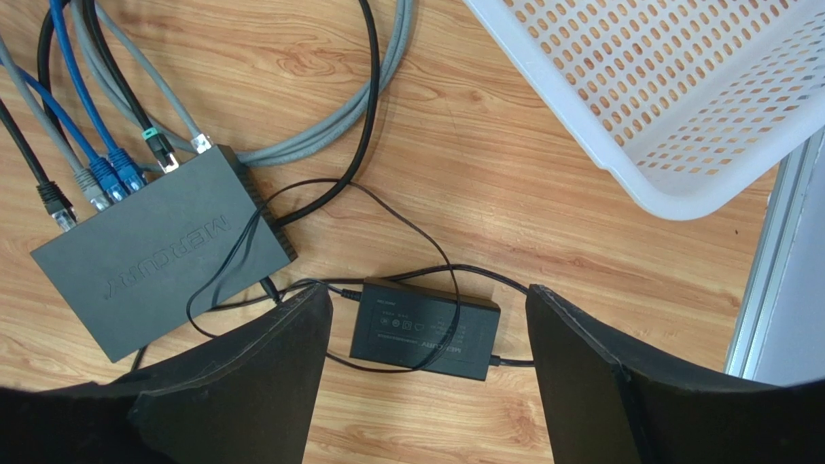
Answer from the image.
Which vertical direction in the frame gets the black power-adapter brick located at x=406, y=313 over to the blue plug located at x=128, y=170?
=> up
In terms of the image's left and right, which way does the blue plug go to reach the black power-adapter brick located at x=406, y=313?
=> right
